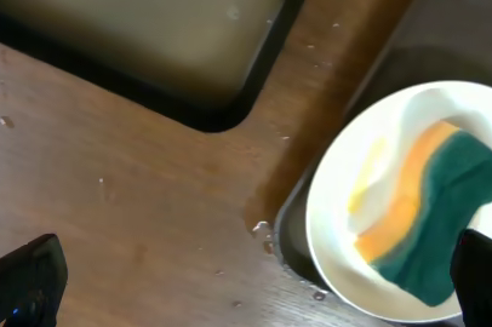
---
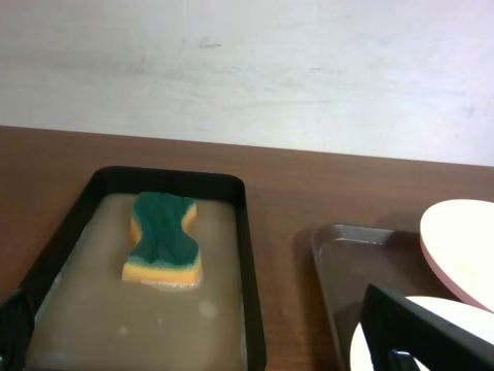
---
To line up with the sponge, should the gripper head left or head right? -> left
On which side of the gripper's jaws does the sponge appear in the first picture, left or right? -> right
